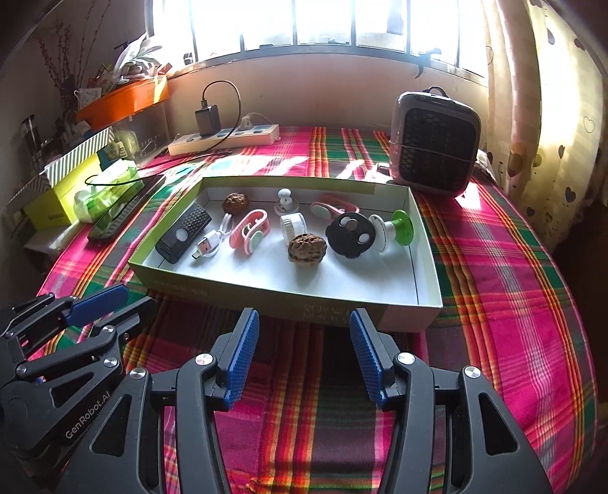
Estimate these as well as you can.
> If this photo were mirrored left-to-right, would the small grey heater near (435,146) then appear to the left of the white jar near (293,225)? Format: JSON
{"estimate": "yes"}
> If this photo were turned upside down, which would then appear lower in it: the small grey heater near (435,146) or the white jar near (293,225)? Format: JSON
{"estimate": "the small grey heater"}
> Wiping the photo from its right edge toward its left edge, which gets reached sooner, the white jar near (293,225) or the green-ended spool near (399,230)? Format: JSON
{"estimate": "the green-ended spool"}
